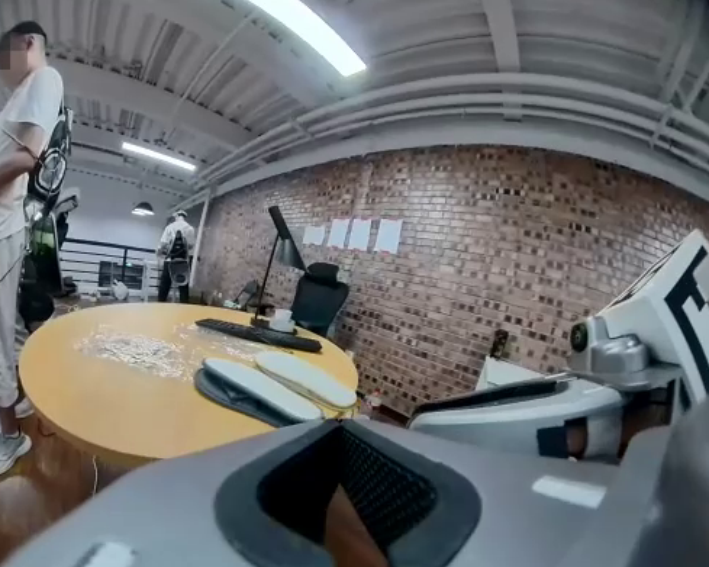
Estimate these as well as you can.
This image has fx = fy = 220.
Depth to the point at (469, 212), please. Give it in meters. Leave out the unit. 1.616
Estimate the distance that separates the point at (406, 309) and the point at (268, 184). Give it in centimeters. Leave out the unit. 285.3
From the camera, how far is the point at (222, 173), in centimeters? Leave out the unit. 360.9
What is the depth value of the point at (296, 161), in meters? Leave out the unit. 2.891
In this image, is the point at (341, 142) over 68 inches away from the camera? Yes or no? yes
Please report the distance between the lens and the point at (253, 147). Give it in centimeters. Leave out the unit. 278.7
